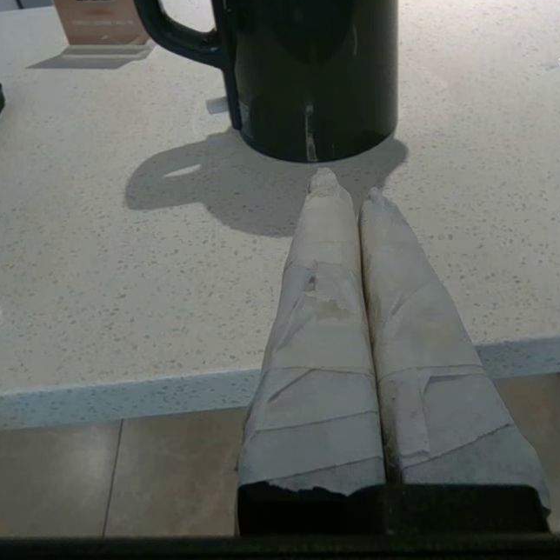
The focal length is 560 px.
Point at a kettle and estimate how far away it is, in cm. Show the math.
Location: (314, 48)
Edges: (163, 48), (397, 48)
Size in pixels = 397 − 163 = 234 px
Physical size ≈ 17.3 cm
Distance from the camera = focal length × physical size / size in pixels = 560 × 17.3 / 234 = 41.4 cm
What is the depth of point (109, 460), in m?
1.167
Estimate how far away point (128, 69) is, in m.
0.586
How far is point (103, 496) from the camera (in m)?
1.116
